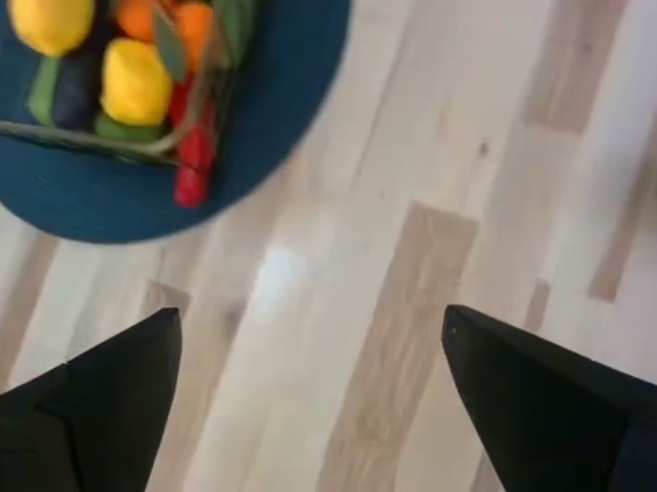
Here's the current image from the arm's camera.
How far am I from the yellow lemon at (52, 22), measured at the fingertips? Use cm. approx. 29.6cm
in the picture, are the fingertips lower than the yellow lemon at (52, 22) yes
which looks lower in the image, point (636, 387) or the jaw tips point (636, 387)
